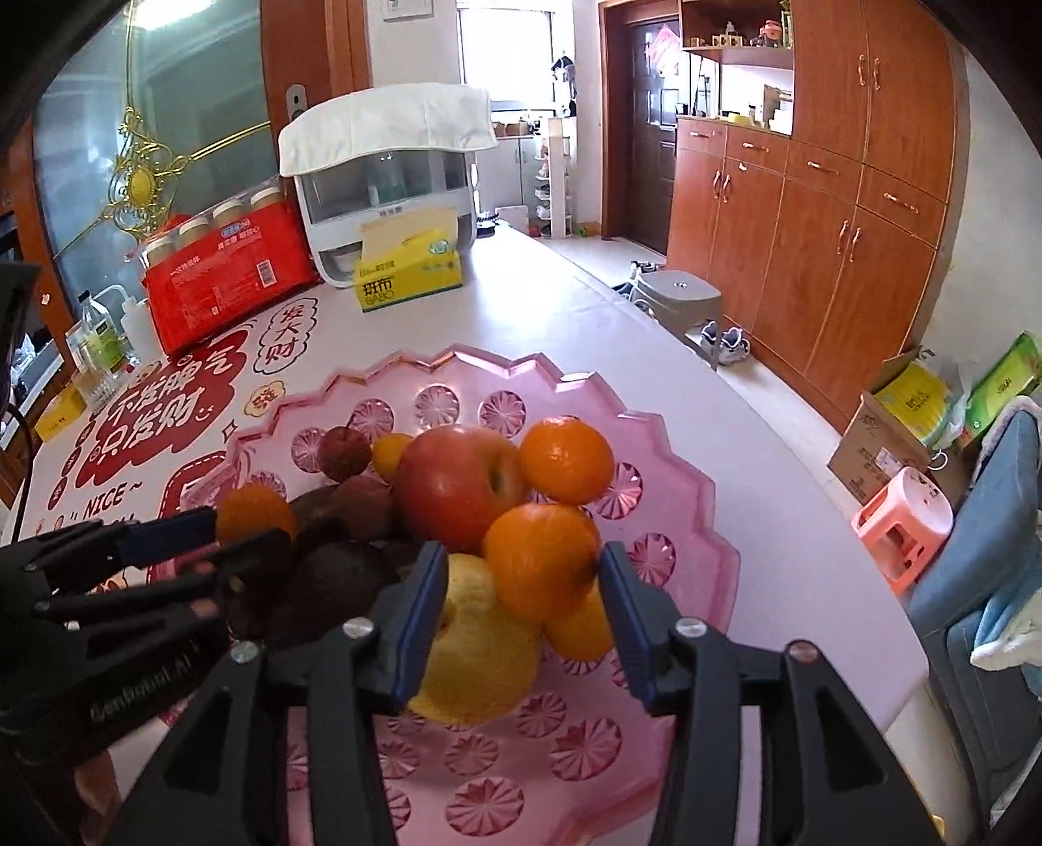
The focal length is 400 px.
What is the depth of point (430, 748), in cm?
13.0
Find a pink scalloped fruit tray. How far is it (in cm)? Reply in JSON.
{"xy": [573, 764], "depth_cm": 10.7}
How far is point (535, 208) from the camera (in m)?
2.899
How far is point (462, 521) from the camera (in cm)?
17.6
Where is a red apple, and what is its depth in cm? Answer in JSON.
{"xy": [457, 477], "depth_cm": 17.8}
